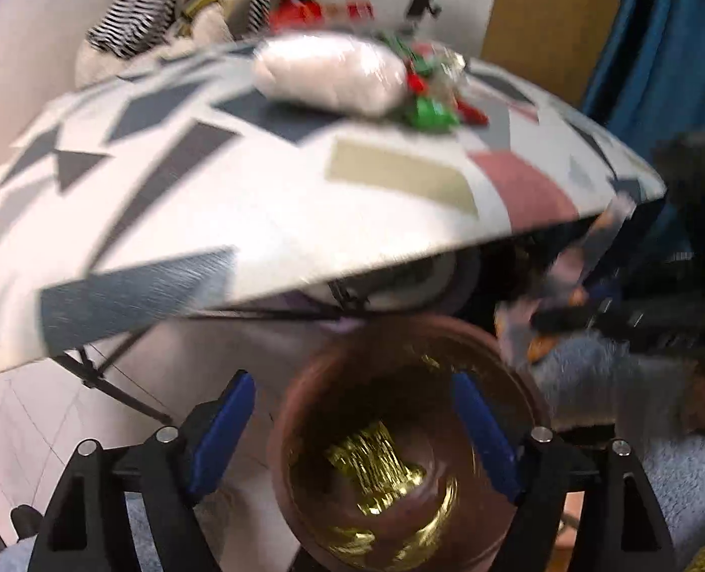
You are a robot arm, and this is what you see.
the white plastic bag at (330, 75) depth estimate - 6.7 inches
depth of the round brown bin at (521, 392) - 10.3 inches
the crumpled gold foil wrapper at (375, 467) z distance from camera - 15.5 inches
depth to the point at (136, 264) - 4.5 inches
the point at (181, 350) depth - 23.2 inches
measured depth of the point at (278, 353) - 24.1 inches
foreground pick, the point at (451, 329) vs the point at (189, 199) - the point at (189, 199)
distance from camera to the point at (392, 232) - 5.7 inches
